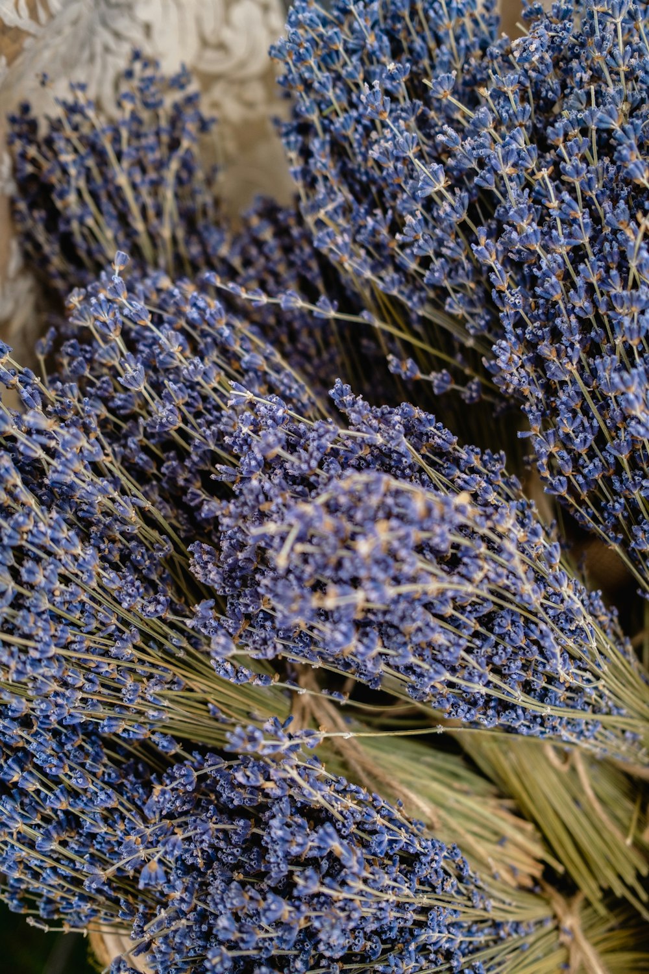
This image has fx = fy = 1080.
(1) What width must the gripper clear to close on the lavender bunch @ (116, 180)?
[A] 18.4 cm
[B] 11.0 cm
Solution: B
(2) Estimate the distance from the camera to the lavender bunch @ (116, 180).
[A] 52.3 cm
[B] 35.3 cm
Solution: A
